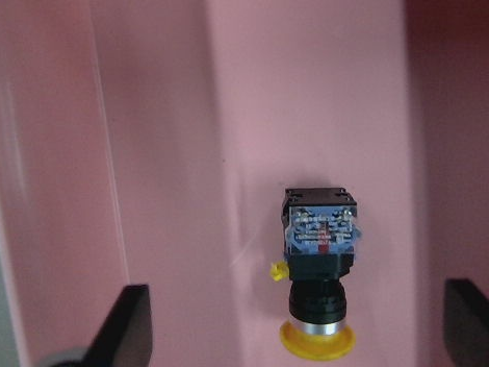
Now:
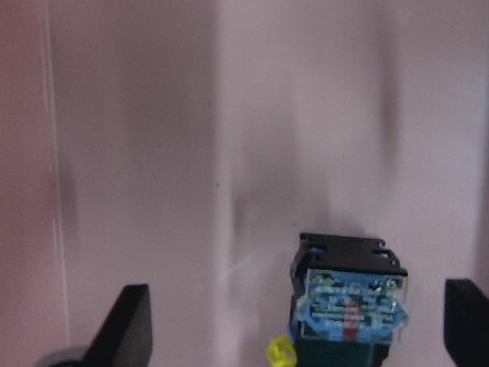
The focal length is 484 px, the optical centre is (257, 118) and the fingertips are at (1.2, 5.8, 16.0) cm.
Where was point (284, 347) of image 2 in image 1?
[281, 267]
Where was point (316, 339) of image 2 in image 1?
[300, 255]
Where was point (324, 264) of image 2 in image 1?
[300, 203]
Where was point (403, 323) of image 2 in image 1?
[358, 238]
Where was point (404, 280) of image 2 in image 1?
[355, 208]
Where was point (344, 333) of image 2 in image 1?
[319, 248]
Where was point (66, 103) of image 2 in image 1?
[113, 114]
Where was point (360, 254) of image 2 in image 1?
[326, 197]
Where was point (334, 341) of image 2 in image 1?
[313, 255]
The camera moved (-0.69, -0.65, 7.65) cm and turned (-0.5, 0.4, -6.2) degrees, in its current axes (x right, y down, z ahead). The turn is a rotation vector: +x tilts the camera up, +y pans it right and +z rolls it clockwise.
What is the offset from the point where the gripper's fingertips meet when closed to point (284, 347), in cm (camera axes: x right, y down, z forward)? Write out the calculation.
Same point in image 1: (281, 267)
Lens distortion: small
Without the rotation = (281, 267) rotated by (0.5, -0.4, 6.2) degrees = (262, 264)
Shift in y = 264 − 347 = -83 px
Pixels from centre = 264 − 118 = 146 px
Depth = (focal length × move down − pixels from centre × move ahead) / shift = (484 × (-0.65) − 146 × 7.65) / (-83) = (-314.6 − 1116.9) / (-83) = -1431.5 / (-83) = 17.2 cm
Right of the camera = (x − centre x) × depth / focal length = (284 − 257) × 17.2 / 484 = 1.0 cm
Down from the camera = (y − centre y) × depth / focal length = (347 − 118) × 17.2 / 484 = 8.1 cm
From the fingertips = (right, down, depth) − fingertips = (1.0, 8.1, 17.2) − (1.2, 5.8, 16.0) = (-0.2, 2.3, 1.2) cm
Between the fingers? no
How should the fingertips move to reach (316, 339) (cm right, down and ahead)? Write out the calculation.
Same point in image 1: (300, 255)
Lens distortion: small
Without the rotation = (300, 255) rotated by (0.5, -0.4, 6.2) degrees = (282, 254)
Shift in y = 254 − 339 = -85 px
Pixels from centre = 254 − 118 = 136 px
Depth = (focal length × move down − pixels from centre × move ahead) / shift = (484 × (-0.65) − 136 × 7.65) / (-85) = (-314.6 − 1040.4) / (-85) = -1355 / (-85) = 15.9 cm
Right of the camera = (x − centre x) × depth / focal length = (316 − 257) × 15.9 / 484 = 1.9 cm
Down from the camera = (y − centre y) × depth / focal length = (339 − 118) × 15.9 / 484 = 7.3 cm
From the fingertips = (right, down, depth) − fingertips = (1.9, 7.3, 15.9) − (1.2, 5.8, 16.0) = (0.7, 1.5, -0.1) cm
Between the fingers? maybe
